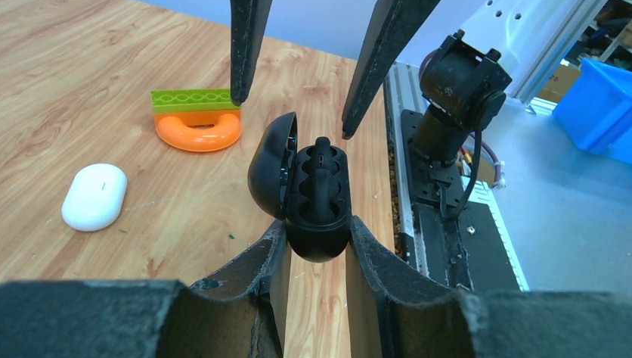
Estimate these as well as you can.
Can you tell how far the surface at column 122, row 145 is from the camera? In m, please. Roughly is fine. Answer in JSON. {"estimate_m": 0.34}
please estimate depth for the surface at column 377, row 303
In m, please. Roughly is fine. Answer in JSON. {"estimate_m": 0.07}
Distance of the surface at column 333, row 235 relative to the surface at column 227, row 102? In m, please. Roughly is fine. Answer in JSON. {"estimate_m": 0.31}
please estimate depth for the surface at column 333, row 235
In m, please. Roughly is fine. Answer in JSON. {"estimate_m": 0.11}
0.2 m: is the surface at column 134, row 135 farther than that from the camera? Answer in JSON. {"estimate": true}
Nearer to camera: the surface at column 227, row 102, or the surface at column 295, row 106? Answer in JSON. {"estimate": "surface at column 227, row 102"}
